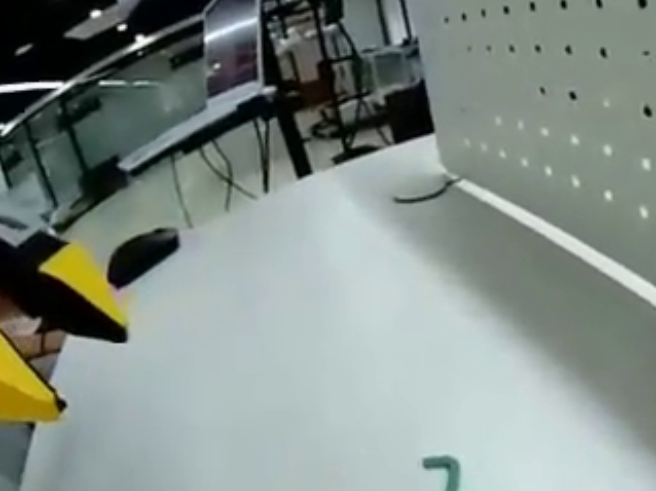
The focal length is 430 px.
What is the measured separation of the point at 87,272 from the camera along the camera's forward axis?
14.7 cm

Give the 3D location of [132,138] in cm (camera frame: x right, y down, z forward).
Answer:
(-281.5, -155.7, 557.1)

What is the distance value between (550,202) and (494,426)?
6.23 inches

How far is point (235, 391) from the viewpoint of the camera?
23.2 centimetres

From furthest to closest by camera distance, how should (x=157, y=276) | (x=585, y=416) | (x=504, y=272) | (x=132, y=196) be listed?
(x=132, y=196) → (x=157, y=276) → (x=504, y=272) → (x=585, y=416)

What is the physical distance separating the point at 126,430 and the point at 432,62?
354 mm

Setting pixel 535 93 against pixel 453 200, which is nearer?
pixel 535 93

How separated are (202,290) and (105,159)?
611.7cm

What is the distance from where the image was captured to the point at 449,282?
25.3 cm

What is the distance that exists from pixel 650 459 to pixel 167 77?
21.245 feet

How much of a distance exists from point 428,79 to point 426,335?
245mm

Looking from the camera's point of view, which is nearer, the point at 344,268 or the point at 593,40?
the point at 593,40

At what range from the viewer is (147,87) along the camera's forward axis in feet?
18.00

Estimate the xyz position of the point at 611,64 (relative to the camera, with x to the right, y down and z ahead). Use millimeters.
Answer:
(121, -92, 159)

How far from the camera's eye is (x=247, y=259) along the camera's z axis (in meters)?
0.39

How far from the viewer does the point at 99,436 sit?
0.790 feet

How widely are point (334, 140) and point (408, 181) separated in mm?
3999

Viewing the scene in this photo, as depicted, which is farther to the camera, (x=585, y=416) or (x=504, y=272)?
(x=504, y=272)

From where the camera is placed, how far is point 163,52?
5460 mm

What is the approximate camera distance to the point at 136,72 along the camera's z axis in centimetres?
538.6

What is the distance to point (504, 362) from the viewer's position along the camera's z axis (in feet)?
0.60

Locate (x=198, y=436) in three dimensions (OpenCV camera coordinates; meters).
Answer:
(-0.075, 0.095, 0.210)

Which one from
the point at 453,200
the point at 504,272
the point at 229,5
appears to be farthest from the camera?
the point at 229,5
